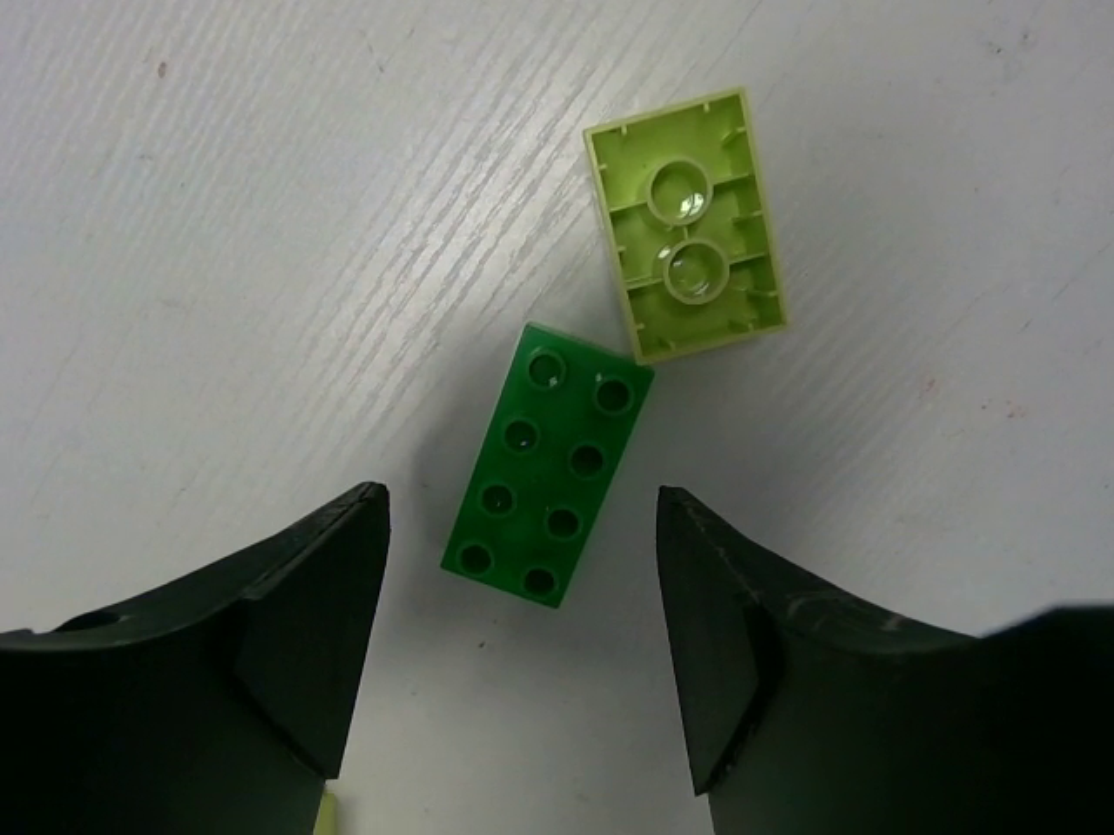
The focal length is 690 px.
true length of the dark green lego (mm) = 63
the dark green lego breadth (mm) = 30
